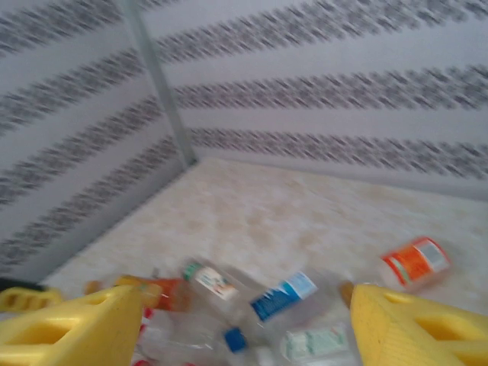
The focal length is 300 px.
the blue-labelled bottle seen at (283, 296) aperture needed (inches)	2.3
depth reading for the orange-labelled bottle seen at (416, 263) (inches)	16.0
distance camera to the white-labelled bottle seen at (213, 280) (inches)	18.5
